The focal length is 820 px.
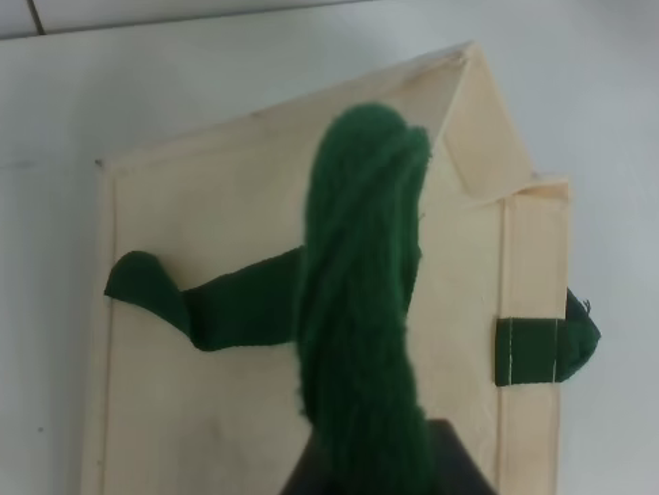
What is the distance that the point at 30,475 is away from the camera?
0.425m

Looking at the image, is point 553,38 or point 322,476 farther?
point 553,38

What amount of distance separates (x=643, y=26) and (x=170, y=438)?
1.290 ft

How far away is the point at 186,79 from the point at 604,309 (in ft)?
0.924

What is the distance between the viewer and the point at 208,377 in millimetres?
404

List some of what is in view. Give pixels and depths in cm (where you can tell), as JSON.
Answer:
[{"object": "bag", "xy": [216, 398], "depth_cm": 40.1}, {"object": "handle", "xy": [362, 316]}]

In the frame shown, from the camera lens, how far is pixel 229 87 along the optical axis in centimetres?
48.8

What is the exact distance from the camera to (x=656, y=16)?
0.543m

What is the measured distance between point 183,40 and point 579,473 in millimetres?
339

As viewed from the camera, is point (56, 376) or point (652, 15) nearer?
point (56, 376)

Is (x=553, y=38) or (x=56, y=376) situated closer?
(x=56, y=376)

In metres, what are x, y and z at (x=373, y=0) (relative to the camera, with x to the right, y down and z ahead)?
(0.027, -0.152, 0.516)

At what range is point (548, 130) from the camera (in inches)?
20.15

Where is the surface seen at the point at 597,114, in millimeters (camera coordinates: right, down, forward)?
(169, -84, 520)

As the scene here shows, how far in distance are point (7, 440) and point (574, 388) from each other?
0.312m

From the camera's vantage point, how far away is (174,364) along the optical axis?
416 mm

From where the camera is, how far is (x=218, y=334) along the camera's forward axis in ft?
1.279

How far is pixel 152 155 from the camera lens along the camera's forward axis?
454 mm
